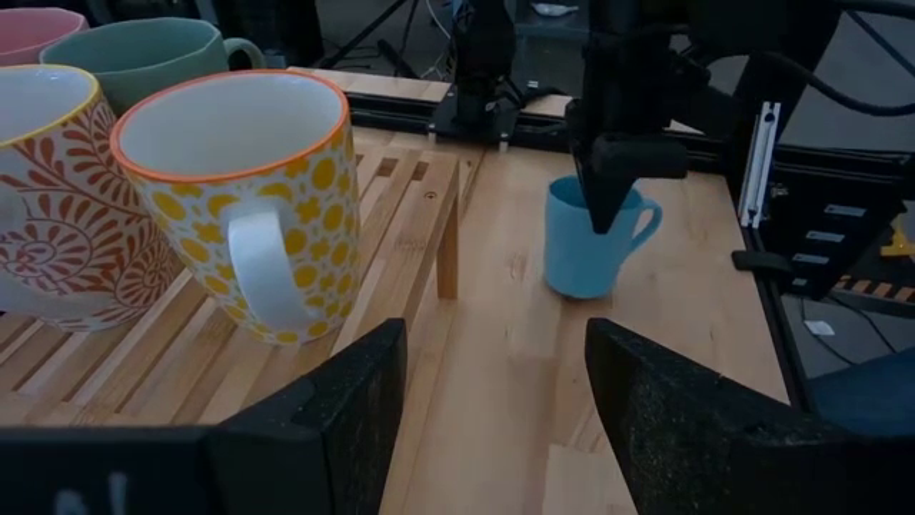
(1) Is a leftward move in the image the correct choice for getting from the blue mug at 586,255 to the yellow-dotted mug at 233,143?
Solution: yes
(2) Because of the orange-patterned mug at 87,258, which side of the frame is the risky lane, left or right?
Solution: left
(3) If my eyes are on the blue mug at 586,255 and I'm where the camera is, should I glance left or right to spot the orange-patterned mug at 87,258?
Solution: left
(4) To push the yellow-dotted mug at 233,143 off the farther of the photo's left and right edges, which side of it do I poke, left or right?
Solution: left
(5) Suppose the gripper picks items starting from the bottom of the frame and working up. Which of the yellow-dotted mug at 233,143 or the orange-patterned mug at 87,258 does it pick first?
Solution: the orange-patterned mug
